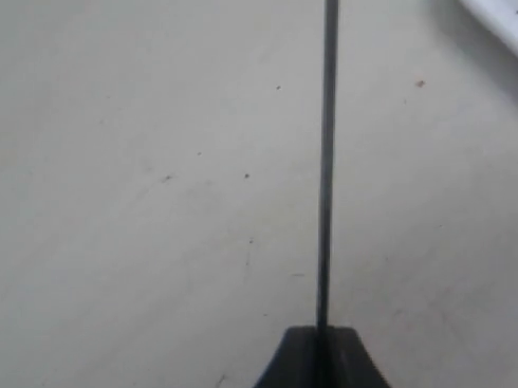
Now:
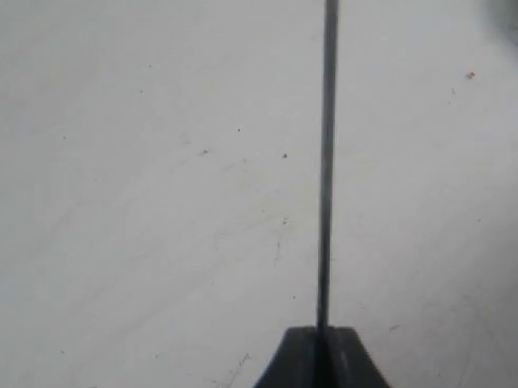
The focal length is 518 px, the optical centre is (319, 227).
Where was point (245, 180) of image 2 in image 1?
[210, 203]
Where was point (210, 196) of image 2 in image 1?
[176, 221]
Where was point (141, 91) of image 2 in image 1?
[100, 122]
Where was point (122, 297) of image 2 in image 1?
[95, 330]
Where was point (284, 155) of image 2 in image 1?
[246, 175]
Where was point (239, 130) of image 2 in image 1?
[200, 154]
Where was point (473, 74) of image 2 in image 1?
[422, 82]
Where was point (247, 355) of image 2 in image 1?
[223, 378]
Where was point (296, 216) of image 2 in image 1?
[262, 235]
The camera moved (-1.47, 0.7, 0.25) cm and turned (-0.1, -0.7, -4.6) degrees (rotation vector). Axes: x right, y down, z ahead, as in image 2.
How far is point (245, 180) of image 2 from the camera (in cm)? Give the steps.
In image 1: (210, 203)
Lens distortion: small
With the camera's turn undone = (210, 203) rotated by (0.1, 0.7, 4.6) degrees = (219, 194)
Shift in x = 219 - 245 = -26 px
Pixels from centre = 219 - 319 = -100 px
Depth = (focal length * move right - pixels from centre * move ahead) / shift = (518 * (-1.47) - (-100) * 0.25) / (-26) = (-761.46 - (-25)) / (-26) = -736.46 / (-26) = 28.3 cm
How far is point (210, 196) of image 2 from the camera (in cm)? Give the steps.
In image 1: (176, 221)
Lens distortion: small
With the camera's turn undone = (176, 221) rotated by (0.1, 0.7, 4.6) degrees = (184, 209)
Shift in x = 184 - 210 = -26 px
Pixels from centre = 184 - 319 = -135 px
Depth = (focal length * move right - pixels from centre * move ahead) / shift = (518 * (-1.47) - (-135) * 0.25) / (-26) = (-761.46 - (-33.75)) / (-26) = -727.71 / (-26) = 28.0 cm
